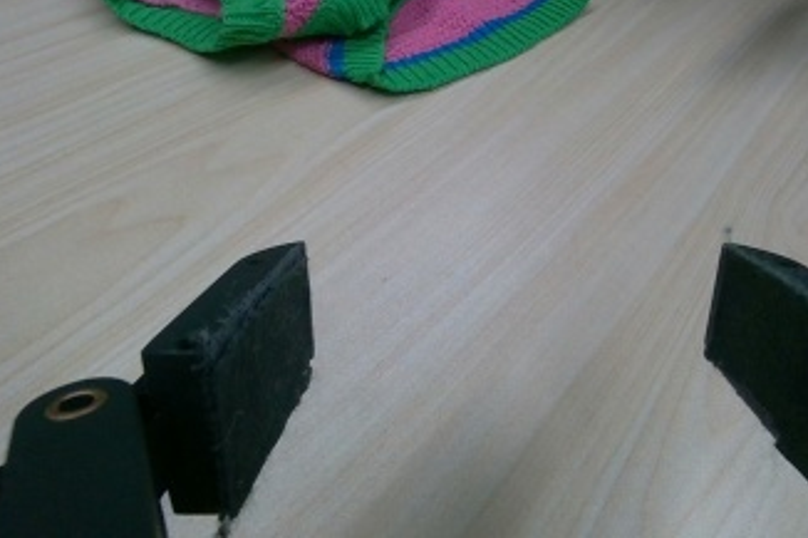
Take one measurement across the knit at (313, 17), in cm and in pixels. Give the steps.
Real size ≈ 21.2 cm
Opposite edges: (122, 17), (573, 17)
Apparent size = 573 - 122 = 451 px
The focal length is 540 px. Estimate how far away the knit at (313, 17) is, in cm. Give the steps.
Distance from the camera = focal length × real size / apparent size = 540 × 21.2 / 451 = 25.4 cm
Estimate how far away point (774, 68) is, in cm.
26.9
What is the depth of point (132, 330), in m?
0.154
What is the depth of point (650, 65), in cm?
26.0
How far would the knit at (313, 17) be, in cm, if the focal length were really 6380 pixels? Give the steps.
Distance from the camera = focal length × real size / apparent size = 6380 × 21.2 / 451 = 299.9 cm
